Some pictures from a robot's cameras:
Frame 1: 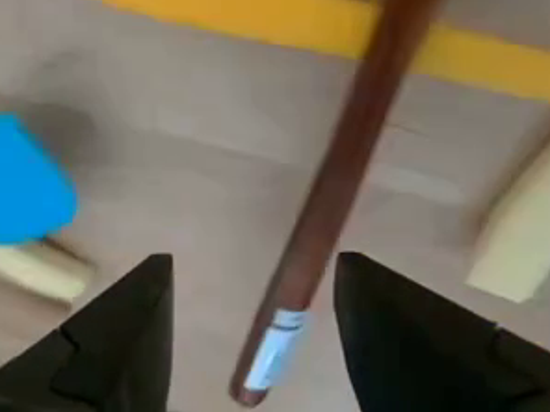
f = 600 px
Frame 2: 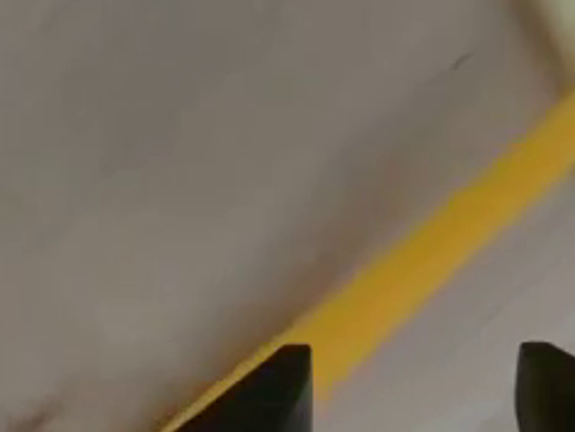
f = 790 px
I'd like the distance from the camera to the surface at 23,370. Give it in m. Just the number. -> 0.139
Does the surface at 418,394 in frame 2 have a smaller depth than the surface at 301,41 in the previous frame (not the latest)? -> no
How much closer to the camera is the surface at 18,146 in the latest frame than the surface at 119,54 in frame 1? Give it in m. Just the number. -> 0.031
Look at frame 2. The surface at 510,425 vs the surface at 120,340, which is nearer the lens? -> surface at 120,340
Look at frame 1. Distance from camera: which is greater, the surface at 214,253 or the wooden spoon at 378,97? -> surface at 214,253
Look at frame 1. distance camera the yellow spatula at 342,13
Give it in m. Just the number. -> 0.130
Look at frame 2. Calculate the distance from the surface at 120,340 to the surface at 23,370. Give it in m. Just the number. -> 0.017
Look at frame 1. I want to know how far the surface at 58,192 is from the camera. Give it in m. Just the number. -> 0.158
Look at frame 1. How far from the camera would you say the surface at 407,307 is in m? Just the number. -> 0.084
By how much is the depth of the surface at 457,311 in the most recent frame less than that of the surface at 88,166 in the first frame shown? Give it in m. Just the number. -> 0.031
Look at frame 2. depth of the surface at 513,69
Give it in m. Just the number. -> 0.135
